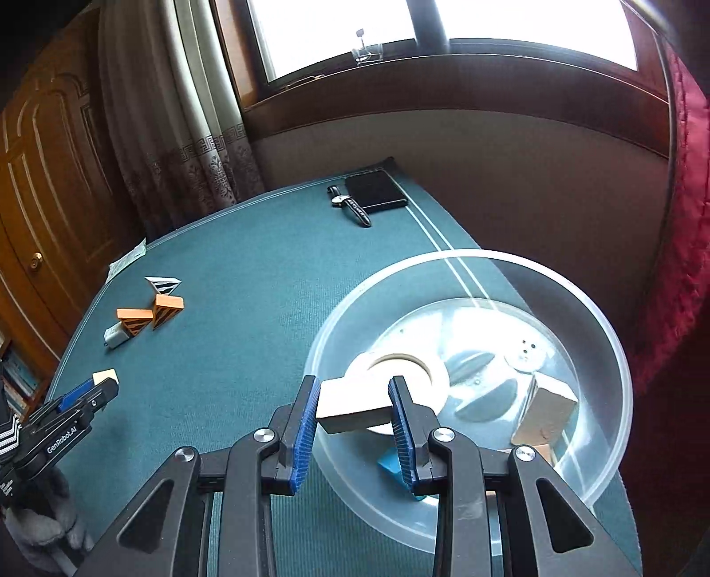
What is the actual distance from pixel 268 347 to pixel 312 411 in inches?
5.93

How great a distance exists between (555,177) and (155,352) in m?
0.684

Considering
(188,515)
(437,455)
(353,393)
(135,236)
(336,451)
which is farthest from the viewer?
(135,236)

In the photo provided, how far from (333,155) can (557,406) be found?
0.670 metres

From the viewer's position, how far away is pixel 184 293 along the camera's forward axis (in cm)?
34.1

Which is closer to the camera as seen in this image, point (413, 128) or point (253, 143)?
point (413, 128)

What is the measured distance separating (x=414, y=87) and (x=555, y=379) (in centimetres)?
52.8

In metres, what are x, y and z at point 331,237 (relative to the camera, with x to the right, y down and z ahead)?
(-0.033, -0.099, 0.352)

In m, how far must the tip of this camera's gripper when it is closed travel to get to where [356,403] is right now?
0.021

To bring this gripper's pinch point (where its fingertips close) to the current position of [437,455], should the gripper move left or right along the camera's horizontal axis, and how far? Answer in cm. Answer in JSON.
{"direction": "right", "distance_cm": 2.4}

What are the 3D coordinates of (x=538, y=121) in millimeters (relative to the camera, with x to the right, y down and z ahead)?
(314, -330, 305)

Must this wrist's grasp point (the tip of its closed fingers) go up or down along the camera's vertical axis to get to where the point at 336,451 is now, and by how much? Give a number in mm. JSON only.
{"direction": "down", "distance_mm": 41}

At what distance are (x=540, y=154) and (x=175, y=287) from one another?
2.164ft

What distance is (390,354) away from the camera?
183mm

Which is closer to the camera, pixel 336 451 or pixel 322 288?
pixel 336 451

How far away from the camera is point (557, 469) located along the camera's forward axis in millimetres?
116

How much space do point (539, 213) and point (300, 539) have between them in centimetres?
59.7

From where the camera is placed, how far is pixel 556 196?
37.8 centimetres

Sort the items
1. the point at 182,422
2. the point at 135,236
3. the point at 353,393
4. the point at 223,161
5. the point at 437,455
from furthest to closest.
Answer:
the point at 135,236 > the point at 223,161 > the point at 182,422 > the point at 353,393 > the point at 437,455

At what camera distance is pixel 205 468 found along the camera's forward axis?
0.209 ft

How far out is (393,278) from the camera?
0.226 metres

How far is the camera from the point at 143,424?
0.646ft

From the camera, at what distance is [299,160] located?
0.655 meters

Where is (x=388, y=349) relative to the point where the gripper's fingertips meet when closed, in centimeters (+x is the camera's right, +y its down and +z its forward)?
(2.1, -1.1, 5.6)

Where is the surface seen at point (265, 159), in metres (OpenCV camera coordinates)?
(-0.279, -0.467, 0.707)

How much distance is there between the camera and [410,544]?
89mm

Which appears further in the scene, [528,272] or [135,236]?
[135,236]
